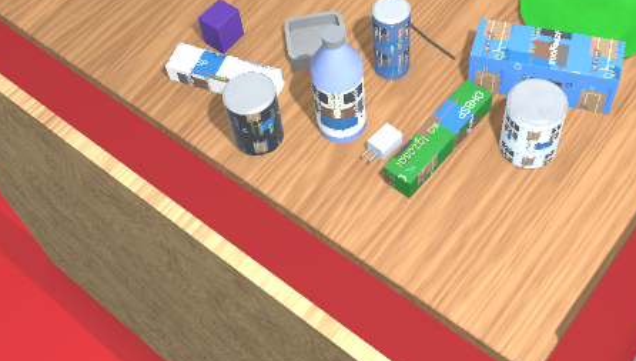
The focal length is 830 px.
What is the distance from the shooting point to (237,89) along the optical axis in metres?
1.13

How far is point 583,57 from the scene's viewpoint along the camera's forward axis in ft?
3.77

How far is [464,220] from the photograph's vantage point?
1.12 metres

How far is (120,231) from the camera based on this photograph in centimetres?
121.6

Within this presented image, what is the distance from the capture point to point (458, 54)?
1.27 metres

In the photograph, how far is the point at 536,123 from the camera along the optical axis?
106.4cm

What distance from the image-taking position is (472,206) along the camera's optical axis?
113.3 centimetres

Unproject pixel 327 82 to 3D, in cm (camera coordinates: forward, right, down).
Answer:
(108.4, 1.2, -12.9)

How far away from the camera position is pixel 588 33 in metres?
1.26

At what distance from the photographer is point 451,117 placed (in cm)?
116.2

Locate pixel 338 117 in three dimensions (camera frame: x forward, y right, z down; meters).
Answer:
(1.147, 0.028, -0.087)

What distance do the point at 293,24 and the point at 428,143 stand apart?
0.32 m

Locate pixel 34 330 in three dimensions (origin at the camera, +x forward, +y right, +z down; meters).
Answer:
(2.086, -0.714, 0.378)
